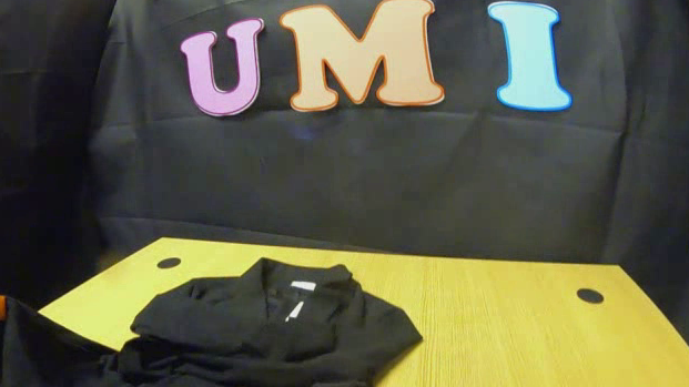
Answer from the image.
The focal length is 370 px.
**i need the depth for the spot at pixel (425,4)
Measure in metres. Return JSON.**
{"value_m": 0.716}

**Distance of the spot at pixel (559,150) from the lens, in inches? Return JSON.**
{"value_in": 26.8}

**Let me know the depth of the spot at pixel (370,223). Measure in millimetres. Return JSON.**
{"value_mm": 874}

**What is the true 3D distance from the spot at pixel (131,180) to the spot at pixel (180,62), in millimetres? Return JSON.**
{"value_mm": 480}

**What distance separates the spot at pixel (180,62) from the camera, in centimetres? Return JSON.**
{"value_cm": 95.5}

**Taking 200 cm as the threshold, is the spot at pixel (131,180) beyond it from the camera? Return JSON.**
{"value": false}

